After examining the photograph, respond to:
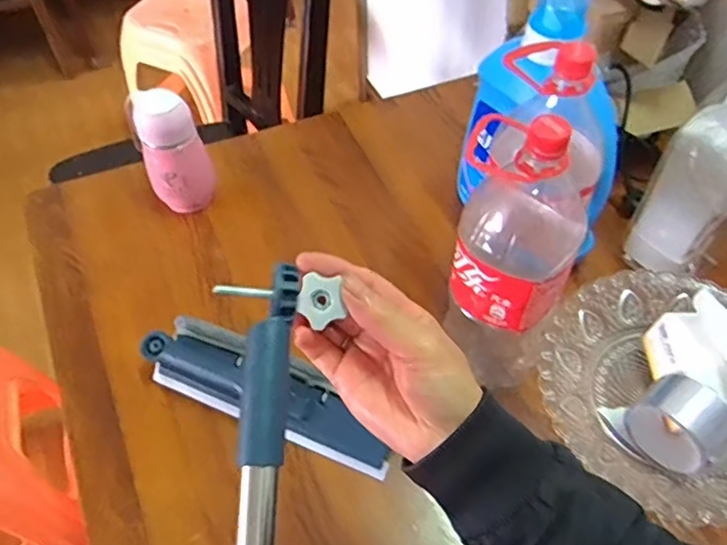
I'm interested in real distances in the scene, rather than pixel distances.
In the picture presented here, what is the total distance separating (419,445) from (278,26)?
1.012 meters

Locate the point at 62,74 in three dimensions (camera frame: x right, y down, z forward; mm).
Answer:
(-1112, -727, 2448)

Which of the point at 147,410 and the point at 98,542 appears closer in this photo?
the point at 98,542

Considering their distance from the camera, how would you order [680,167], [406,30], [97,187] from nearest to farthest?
[680,167], [97,187], [406,30]

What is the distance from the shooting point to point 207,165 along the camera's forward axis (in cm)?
82.8

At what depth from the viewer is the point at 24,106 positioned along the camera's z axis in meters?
2.352

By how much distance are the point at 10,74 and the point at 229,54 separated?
1.429 m

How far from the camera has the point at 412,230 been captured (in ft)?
2.716

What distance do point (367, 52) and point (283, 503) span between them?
1.754 metres

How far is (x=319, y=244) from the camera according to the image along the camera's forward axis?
821 mm

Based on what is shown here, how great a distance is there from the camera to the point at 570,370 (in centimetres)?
65.8

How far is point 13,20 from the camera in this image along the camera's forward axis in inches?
88.04

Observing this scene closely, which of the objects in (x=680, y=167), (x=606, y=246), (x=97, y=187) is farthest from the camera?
(x=97, y=187)

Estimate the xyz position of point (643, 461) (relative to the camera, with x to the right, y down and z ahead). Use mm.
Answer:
(290, 196, 604)

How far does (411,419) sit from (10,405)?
3.311 ft

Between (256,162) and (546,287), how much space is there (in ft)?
1.806

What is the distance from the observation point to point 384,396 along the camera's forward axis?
35.4cm

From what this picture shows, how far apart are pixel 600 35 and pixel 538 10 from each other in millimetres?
192

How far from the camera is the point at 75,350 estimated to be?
2.352 ft

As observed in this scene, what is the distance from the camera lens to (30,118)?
233.9cm

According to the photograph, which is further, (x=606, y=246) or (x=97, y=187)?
(x=97, y=187)

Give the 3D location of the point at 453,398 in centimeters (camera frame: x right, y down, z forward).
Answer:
(5.0, 6.9, 33.0)
